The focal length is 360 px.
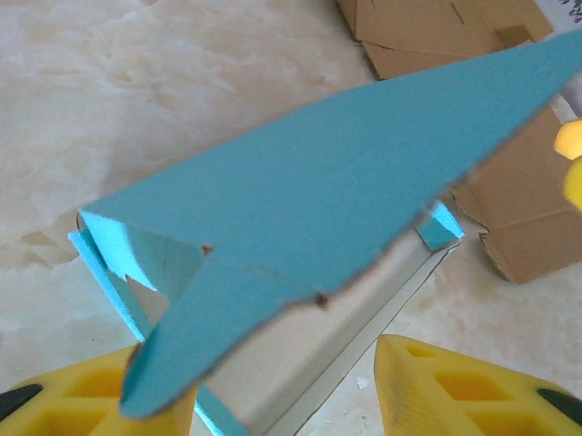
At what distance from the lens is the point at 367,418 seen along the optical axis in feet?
0.653

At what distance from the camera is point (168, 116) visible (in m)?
0.229

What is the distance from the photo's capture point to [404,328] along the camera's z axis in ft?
0.760

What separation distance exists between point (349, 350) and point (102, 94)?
21.5cm

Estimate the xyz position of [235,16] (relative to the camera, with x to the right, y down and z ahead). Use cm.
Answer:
(-4.1, -16.8, 29.1)

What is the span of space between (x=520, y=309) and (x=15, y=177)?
1.150 feet

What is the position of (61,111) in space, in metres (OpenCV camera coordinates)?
(-0.128, -0.063, 0.203)

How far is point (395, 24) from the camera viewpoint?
1.241 feet

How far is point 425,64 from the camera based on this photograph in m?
0.369

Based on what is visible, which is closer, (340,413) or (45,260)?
(45,260)

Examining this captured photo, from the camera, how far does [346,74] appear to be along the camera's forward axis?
0.316 meters

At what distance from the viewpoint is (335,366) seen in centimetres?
20.4

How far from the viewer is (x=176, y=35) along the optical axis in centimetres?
25.9

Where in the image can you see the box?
(318, 191)

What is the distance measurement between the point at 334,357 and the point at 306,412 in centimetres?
3.4

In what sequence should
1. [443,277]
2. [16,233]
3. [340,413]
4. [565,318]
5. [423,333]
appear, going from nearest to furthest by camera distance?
1. [16,233]
2. [340,413]
3. [423,333]
4. [443,277]
5. [565,318]

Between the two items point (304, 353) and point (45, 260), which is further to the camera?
point (304, 353)

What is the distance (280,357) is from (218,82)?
7.49 inches
